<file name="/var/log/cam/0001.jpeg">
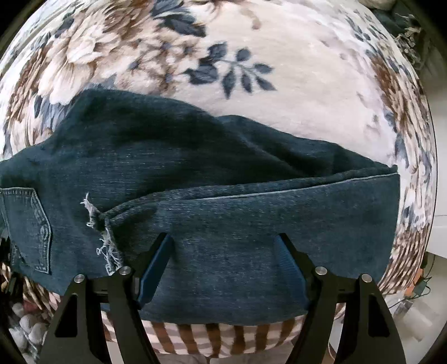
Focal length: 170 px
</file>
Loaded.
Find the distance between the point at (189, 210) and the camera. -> Around 5.3 inches
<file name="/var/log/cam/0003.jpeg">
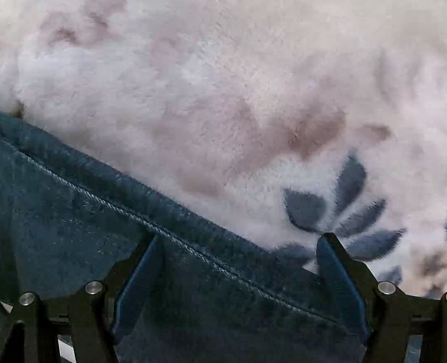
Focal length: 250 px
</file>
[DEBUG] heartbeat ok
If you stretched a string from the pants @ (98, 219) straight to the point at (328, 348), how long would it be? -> Around 5.3 inches
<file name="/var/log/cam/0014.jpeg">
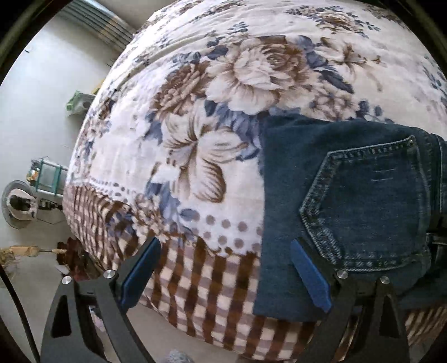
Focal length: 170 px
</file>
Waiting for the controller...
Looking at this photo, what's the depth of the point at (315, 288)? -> Around 2.8 inches
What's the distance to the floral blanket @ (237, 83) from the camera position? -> Around 9.2 inches
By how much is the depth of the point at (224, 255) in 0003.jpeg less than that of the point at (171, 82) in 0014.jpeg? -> 8.0 inches
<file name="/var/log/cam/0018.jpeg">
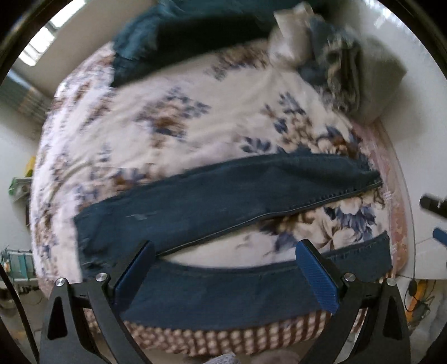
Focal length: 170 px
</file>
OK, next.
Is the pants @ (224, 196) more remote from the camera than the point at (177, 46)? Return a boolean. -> False
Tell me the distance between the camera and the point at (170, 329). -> Around 11.8 inches
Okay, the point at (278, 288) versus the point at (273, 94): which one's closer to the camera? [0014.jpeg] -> The point at (278, 288)
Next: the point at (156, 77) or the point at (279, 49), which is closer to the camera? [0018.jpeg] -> The point at (279, 49)
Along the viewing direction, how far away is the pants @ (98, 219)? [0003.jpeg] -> Around 3.9 inches
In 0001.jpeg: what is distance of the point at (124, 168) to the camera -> Around 5.3 inches
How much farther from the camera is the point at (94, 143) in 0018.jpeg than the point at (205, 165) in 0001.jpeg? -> 13.7 inches
